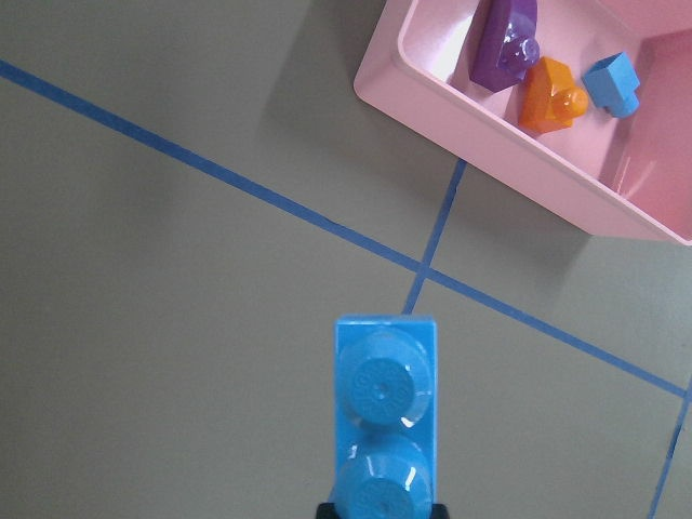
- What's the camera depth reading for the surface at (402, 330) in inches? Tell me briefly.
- Roughly 5.7 in.
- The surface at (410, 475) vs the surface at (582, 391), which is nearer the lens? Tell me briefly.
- Closer: the surface at (410, 475)
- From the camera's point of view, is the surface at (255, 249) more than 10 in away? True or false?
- True
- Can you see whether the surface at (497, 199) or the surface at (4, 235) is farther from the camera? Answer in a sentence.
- The surface at (497, 199) is deeper.
